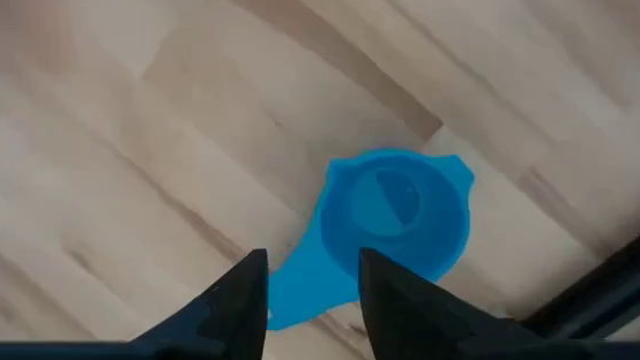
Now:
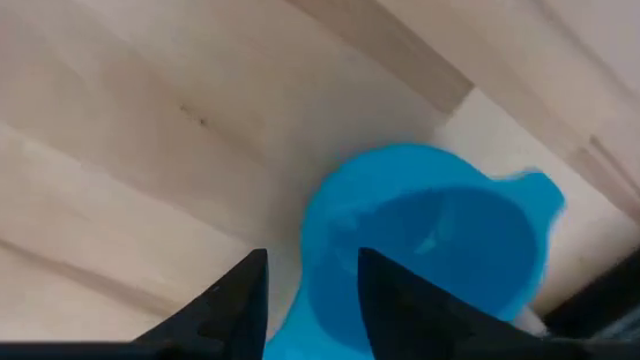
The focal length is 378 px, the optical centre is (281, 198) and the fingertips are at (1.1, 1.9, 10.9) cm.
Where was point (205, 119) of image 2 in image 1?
[279, 122]
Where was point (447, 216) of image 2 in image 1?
[419, 202]
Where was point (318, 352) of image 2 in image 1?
[324, 269]
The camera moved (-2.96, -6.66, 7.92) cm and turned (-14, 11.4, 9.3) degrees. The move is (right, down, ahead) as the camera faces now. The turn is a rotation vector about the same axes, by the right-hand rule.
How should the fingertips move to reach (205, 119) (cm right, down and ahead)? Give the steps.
In image 1: (279, 122)
Lens distortion: small
Corrected for the turn = (279, 122) rotated by (14, -11.4, -9.3) degrees = (177, 24)
Disparity in y = 24 - 119 = -95 px
Pixels from centre = 24 - 198 = -174 px
Depth = (focal length · move down - pixels from centre · move ahead) / disparity = (378 · (-6.66) - (-174) · 7.92) / (-95) = (-2517.48 - (-1378.08)) / (-95) = -1139.4 / (-95) = 12.0 cm
Right of the camera = (x - centre x) · depth / focal length = (205 - 281) · 12.0 / 378 = -2.4 cm
Down from the camera = (y - centre y) · depth / focal length = (119 - 198) · 12.0 / 378 = -2.5 cm
Offset = (right, down, depth) - fingertips = (-2.4, -2.5, 12.0) - (1.1, 1.9, 10.9) = (-3.5, -4.4, 1.1) cm
Between the fingers? no
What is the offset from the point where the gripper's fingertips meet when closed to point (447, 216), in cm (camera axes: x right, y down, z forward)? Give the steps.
In image 1: (419, 202)
Lens distortion: small
Corrected for the turn = (419, 202) rotated by (14, -11.4, -9.3) degrees = (333, 94)
Disparity in y = 94 - 216 = -122 px
Pixels from centre = 94 - 198 = -104 px
Depth = (focal length · move down - pixels from centre · move ahead) / disparity = (378 · (-6.66) - (-104) · 7.92) / (-122) = (-2517.48 - (-823.68)) / (-122) = -1693.8 / (-122) = 13.9 cm
Right of the camera = (x - centre x) · depth / focal length = (447 - 281) · 13.9 / 378 = 6.1 cm
Down from the camera = (y - centre y) · depth / focal length = (216 - 198) · 13.9 / 378 = 0.7 cm
Offset = (right, down, depth) - fingertips = (6.1, 0.7, 13.9) - (1.1, 1.9, 10.9) = (5.0, -1.2, 3.0) cm
Between the fingers? no
